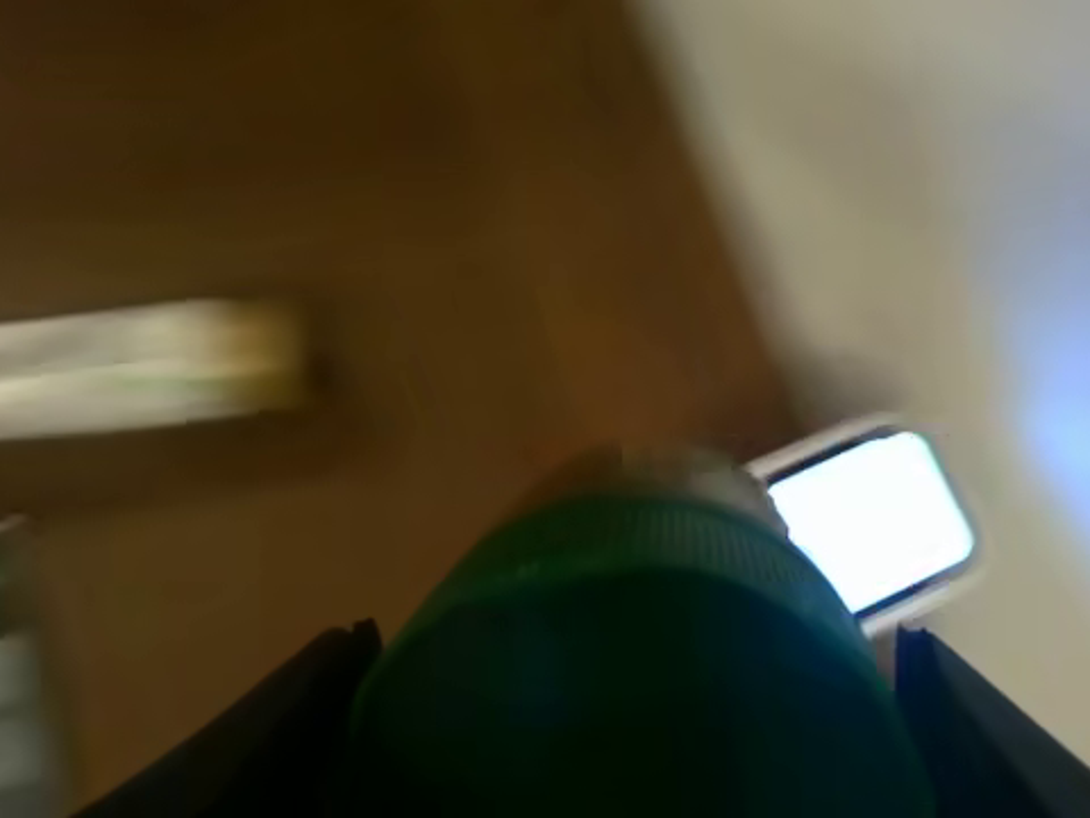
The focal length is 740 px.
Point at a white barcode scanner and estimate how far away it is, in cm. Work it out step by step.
Location: (873, 521)
Edge pixels: (824, 430), (933, 605)
Size in the image = √((933 - 824)² + (605 - 430)²) = 206 px
True size ≈ 8.8 cm
Depth = focal length · true size / size in the image = 740 · 8.8 / 206 = 31.6 cm
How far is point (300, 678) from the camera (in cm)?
7.8
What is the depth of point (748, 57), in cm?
45.1
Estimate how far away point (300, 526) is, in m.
0.32
